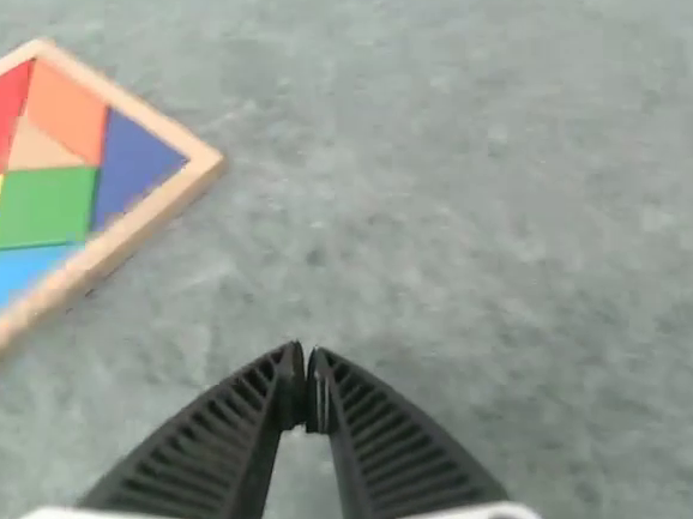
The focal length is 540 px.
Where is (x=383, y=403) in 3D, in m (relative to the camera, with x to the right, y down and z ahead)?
(0.007, 0.028, 0.106)

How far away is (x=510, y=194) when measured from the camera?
0.22m

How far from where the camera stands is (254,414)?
10.1 cm

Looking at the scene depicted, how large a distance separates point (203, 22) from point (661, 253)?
233 mm

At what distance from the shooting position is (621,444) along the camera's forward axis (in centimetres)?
17.4

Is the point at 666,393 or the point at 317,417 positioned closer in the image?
the point at 317,417

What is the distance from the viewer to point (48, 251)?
0.20 meters

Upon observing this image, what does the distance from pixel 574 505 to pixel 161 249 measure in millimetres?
161

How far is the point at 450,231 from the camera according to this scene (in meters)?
0.21

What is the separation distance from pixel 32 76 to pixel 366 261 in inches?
6.97

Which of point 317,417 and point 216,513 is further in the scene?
point 317,417

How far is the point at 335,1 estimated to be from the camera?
281 mm

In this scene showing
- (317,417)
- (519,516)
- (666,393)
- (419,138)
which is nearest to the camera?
(519,516)

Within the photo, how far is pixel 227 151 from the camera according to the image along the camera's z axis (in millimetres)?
230

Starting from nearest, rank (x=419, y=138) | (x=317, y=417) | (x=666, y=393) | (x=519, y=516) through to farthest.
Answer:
1. (x=519, y=516)
2. (x=317, y=417)
3. (x=666, y=393)
4. (x=419, y=138)

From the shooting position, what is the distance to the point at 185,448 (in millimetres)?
90

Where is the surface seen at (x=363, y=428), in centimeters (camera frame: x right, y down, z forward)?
(0.3, 3.1, 10.1)

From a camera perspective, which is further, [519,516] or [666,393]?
[666,393]

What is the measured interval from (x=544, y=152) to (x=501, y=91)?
0.04m

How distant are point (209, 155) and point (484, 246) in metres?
0.12

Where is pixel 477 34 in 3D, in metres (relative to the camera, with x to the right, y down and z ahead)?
(0.065, -0.111, 0.269)

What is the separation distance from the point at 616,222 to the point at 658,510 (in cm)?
10.2

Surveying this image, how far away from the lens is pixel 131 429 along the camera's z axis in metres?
0.17
